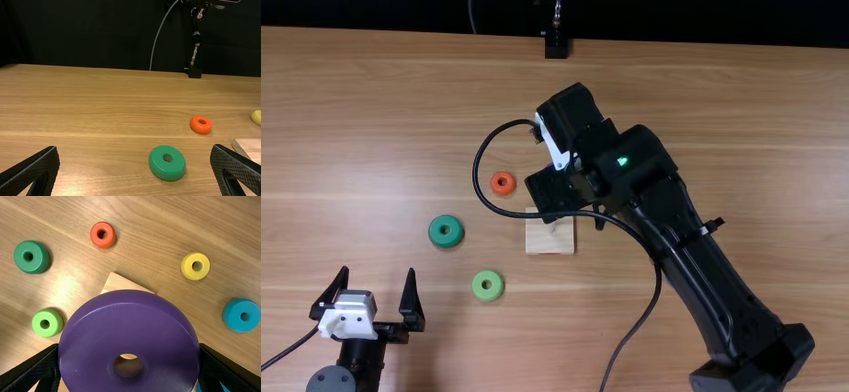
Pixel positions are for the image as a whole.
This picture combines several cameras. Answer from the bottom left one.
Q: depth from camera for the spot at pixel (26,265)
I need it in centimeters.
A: 27.2 centimeters.
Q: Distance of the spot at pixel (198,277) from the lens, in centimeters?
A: 27.1 centimeters.
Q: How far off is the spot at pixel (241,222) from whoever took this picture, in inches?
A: 11.0 inches.
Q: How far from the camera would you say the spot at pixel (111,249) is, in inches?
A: 11.3 inches.
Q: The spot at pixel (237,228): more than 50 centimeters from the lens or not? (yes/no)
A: No.
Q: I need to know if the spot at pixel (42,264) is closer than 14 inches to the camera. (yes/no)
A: Yes.
